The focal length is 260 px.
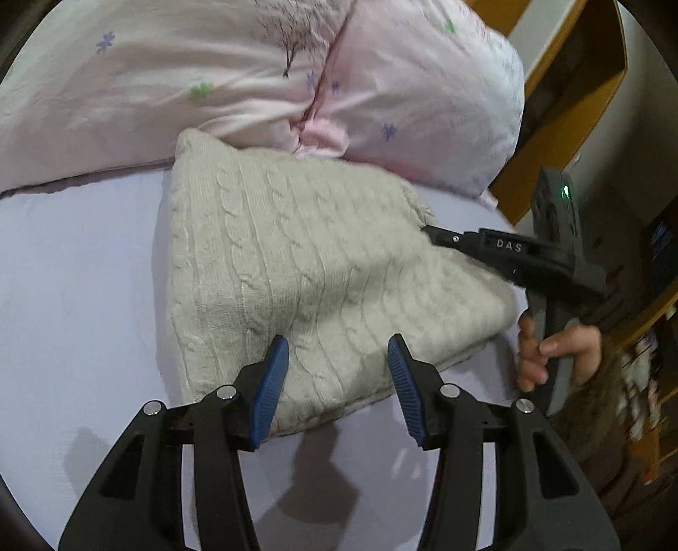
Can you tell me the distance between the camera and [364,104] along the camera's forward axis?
25.6 centimetres

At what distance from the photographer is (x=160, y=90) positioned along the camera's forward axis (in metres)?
0.131

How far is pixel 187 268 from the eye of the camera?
0.099 meters

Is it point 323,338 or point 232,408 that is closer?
point 232,408

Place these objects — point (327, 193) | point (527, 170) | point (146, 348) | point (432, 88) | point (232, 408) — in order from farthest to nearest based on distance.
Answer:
point (527, 170) > point (432, 88) > point (327, 193) > point (146, 348) > point (232, 408)

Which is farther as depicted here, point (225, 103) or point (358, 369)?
point (225, 103)

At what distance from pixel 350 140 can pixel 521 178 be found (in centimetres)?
176.7

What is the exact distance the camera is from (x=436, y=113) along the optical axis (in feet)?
0.949

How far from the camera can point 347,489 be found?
108 millimetres

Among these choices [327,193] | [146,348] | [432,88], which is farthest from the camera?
[432,88]

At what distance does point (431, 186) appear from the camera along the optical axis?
1.354ft

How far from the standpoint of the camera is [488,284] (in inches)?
7.26

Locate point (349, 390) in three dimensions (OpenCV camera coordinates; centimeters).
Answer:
(0.5, 5.7, 12.0)

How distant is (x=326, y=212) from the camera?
0.156 metres

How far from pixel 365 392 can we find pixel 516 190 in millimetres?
1953

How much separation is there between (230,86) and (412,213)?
20.0 cm

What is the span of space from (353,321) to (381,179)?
0.446ft

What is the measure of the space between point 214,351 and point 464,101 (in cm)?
41.2

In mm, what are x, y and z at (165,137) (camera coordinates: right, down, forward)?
(-161, -129, 176)

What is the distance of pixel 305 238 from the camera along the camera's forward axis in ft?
0.441

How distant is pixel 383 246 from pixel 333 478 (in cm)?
14.4

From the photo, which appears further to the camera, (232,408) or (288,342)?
(288,342)

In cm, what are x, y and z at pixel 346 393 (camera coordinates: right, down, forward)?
(0.4, 5.8, 11.9)
